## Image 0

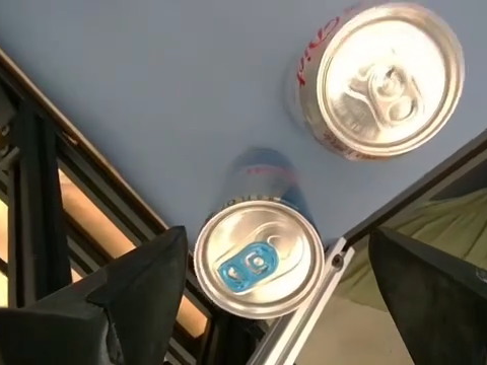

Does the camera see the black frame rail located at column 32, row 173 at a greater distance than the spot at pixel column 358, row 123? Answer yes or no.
yes
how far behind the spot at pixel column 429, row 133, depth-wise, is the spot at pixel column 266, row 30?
approx. 10.2 cm
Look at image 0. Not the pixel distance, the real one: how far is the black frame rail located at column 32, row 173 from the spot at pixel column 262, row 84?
approx. 16.6 cm
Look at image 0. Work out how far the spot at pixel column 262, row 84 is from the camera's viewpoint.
approx. 25.4 cm
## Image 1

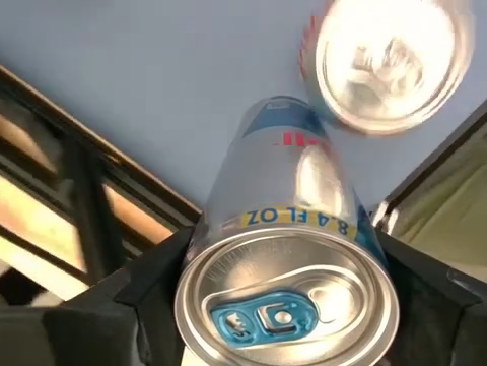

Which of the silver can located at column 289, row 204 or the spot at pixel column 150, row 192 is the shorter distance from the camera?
the silver can located at column 289, row 204
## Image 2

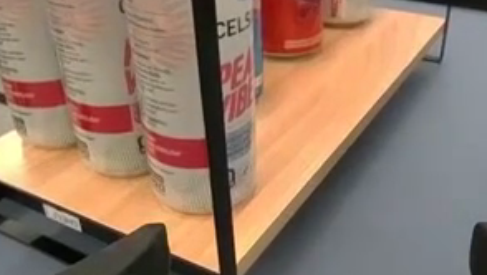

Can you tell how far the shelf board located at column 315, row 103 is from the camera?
approx. 39.2 cm
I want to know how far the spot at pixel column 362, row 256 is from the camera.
approx. 33.3 cm
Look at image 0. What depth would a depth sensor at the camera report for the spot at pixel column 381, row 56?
approx. 13.2 cm
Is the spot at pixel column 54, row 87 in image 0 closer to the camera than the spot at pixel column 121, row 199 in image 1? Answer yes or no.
yes
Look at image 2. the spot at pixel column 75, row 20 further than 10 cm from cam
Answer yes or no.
yes
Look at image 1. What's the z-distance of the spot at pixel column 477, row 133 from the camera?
approx. 25.5 cm
